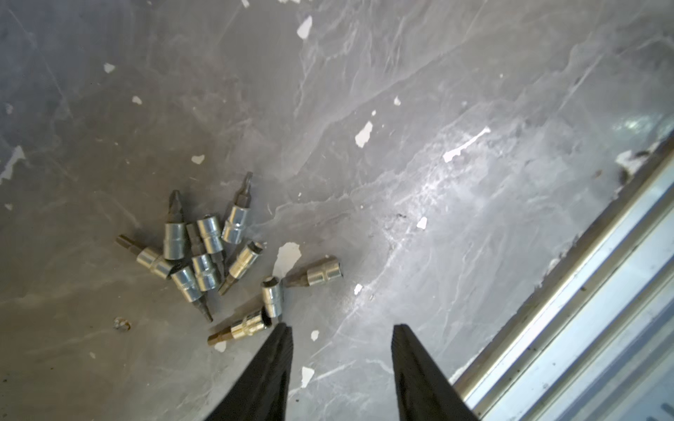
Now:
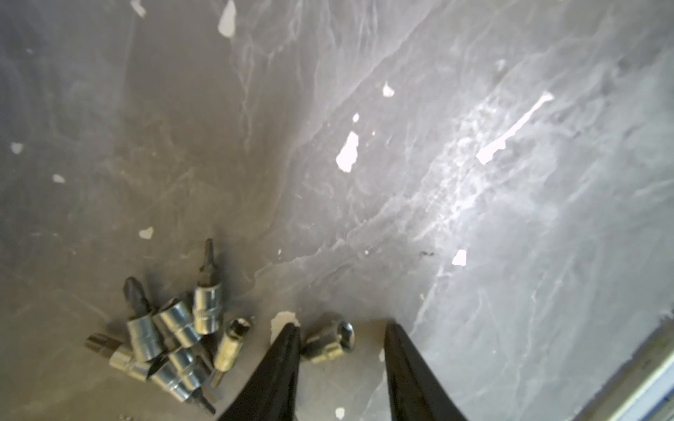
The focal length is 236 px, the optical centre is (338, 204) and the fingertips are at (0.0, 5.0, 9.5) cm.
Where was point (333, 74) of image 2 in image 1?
[365, 81]
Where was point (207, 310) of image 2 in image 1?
[237, 225]
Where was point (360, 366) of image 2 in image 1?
[339, 295]
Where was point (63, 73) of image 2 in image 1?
[171, 26]
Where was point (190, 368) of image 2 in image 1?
[208, 272]
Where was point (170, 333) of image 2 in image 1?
[200, 239]
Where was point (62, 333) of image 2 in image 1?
[88, 231]
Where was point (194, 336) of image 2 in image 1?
[217, 247]
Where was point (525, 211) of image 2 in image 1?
[466, 199]
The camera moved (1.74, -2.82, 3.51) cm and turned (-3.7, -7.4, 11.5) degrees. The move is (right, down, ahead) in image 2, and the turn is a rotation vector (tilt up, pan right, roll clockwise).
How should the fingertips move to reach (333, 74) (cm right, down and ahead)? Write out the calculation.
Match in image 1: (365, 81)
Lens distortion: small
With the camera's turn undone = (365, 81) rotated by (3.7, 7.4, -11.5) degrees = (370, 52)
Shift in x = 370 - 333 = 37 px
Pixels from centre = 370 - 338 = 32 px
Depth = (focal length * move right - pixels from centre * move ahead) / shift = (236 * 1.74 - 32 * 3.51) / 37 = (410.64 - 112.32) / 37 = 298.32 / 37 = 8.1 cm
Right of the camera: about -0.2 cm
Down from the camera: about -4.2 cm
Offset = (right, down, depth) - fingertips = (-0.2, -4.2, 8.1) - (0.0, 5.0, 9.5) = (-0.2, -9.2, -1.4) cm
Is that point where the fingertips would close? no
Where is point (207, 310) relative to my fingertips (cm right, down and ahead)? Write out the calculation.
Match in image 1: (237, 225)
Lens distortion: small
With the camera's turn undone = (237, 225) rotated by (3.7, 7.4, -11.5) degrees = (276, 225)
Shift in y = 225 - 310 = -85 px
Pixels from centre = 225 - 204 = 21 px
Depth = (focal length * move down - pixels from centre * move ahead) / shift = (236 * (-2.82) - 21 * 3.51) / (-85) = (-665.52 - 73.71) / (-85) = -739.23 / (-85) = 8.7 cm
Right of the camera: about -4.9 cm
Down from the camera: about 3.7 cm
Offset = (right, down, depth) - fingertips = (-4.9, 3.7, 8.7) - (0.0, 5.0, 9.5) = (-4.9, -1.3, -0.8) cm
Is that point where the fingertips would close? maybe
